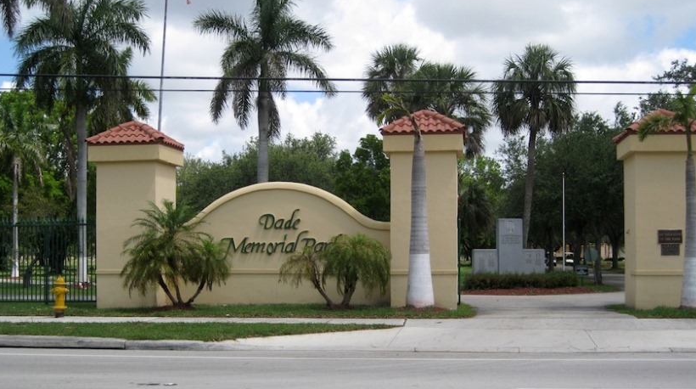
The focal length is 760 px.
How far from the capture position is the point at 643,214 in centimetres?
1921

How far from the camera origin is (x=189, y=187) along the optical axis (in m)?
56.8

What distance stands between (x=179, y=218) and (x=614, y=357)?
10626 mm

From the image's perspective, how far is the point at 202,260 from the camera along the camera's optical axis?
18370mm

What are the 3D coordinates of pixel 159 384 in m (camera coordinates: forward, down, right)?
(10.15, 2.54, -2.53)

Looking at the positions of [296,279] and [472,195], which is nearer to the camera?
[296,279]

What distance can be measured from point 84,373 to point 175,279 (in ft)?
25.4

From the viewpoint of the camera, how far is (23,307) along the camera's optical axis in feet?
66.2

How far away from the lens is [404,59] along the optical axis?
37899 mm

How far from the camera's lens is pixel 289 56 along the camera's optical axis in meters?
29.2

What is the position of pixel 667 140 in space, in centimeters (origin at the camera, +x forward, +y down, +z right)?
(1907, -137, 809)

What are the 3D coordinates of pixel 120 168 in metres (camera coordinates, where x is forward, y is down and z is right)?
(20.11, -0.69, -6.06)

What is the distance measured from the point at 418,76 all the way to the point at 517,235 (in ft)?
29.7

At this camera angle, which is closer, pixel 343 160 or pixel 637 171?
pixel 637 171

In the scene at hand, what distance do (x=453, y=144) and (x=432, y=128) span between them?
67 centimetres

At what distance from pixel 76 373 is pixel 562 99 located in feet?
87.4

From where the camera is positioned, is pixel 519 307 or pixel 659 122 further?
pixel 519 307

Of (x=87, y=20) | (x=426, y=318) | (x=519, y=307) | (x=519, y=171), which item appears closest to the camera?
(x=426, y=318)

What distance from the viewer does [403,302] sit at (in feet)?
63.3

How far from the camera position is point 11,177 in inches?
1661

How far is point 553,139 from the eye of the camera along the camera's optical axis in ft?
128

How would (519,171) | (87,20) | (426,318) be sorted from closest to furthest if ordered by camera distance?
(426,318) → (87,20) → (519,171)

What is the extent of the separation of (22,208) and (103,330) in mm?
26442
